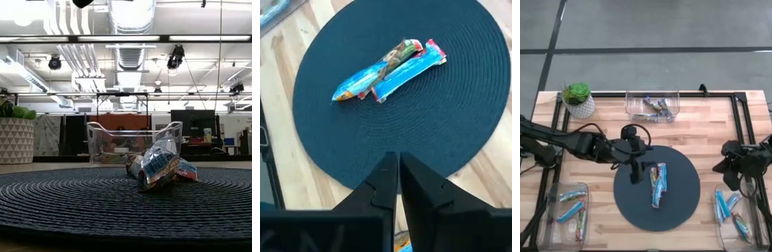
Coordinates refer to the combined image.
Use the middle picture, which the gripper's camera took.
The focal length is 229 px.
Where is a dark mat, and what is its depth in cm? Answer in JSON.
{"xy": [452, 133], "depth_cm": 32.2}
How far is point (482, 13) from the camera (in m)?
0.353
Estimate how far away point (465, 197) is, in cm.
6.5
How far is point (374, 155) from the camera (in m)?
0.357
